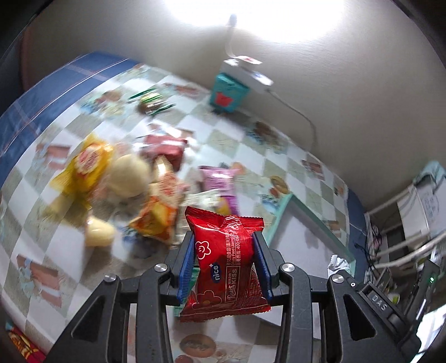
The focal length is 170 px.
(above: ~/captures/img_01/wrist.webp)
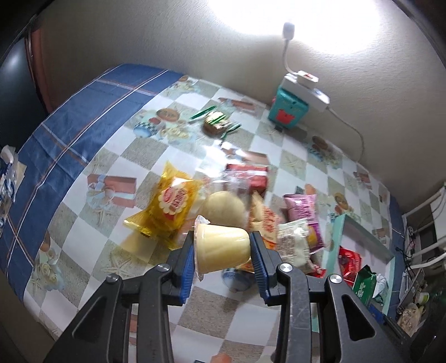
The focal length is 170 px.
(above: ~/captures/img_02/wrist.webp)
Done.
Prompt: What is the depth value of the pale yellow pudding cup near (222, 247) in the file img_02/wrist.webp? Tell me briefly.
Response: That's 10.4 cm.

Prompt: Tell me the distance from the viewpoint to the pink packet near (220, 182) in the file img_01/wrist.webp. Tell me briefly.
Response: Roughly 25.1 cm.

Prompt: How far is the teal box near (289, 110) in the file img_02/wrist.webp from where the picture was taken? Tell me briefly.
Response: 34.2 cm from the camera.

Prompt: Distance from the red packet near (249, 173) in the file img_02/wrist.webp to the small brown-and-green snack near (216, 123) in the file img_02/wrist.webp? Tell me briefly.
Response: Looks like 12.5 cm.

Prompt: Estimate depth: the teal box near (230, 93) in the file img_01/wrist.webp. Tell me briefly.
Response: Close to 35.2 cm.

